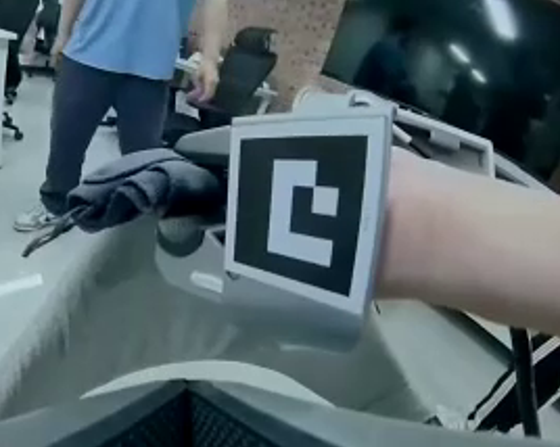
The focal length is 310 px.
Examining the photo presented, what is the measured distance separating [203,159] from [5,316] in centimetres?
95.3

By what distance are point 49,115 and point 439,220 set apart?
9.663 feet

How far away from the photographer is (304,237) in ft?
0.305

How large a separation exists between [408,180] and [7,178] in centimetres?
179.1

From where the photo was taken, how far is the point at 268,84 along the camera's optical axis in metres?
2.929

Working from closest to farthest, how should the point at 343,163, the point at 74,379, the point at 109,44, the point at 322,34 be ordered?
1. the point at 343,163
2. the point at 74,379
3. the point at 109,44
4. the point at 322,34

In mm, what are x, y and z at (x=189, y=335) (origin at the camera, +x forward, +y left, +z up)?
(339, 99, -130)

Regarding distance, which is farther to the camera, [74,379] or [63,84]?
[63,84]

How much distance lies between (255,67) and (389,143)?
1.841m

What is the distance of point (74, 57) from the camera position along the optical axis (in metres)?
0.762

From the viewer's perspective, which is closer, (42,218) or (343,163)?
(343,163)

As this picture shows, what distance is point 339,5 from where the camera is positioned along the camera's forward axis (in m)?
2.500

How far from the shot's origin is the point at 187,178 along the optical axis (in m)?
0.173

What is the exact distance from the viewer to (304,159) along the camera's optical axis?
0.090 m

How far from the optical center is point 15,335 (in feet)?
2.167

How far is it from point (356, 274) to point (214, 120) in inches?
65.77

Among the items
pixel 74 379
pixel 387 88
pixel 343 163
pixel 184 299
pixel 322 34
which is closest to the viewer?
pixel 343 163

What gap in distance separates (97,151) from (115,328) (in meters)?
2.078

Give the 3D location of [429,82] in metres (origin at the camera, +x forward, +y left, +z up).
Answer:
(1.377, -0.696, 0.619)

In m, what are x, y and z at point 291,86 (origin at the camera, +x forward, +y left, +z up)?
(2.841, -0.146, 1.254)

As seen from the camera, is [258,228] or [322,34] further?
[322,34]

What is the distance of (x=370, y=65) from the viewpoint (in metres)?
1.518

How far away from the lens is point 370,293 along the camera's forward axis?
86 mm
